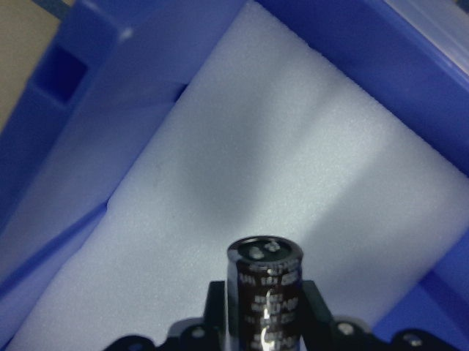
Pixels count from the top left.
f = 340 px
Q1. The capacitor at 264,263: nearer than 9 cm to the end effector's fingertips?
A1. Yes

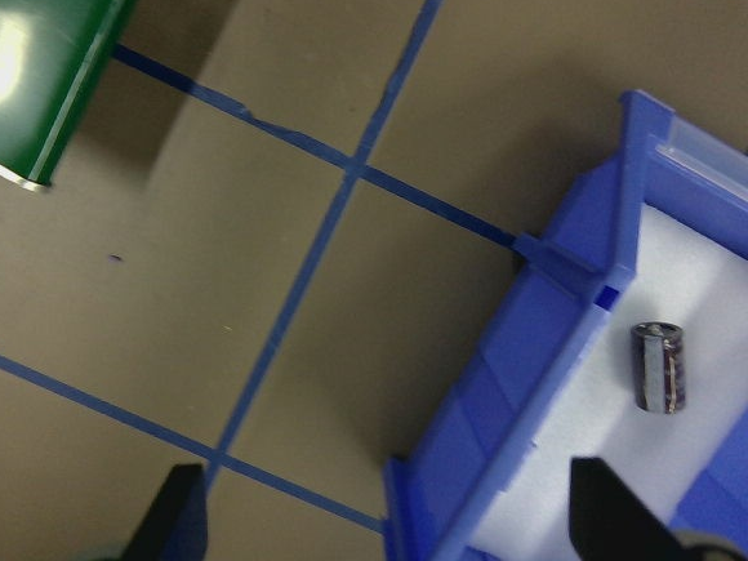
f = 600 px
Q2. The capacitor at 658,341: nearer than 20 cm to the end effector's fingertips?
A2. No

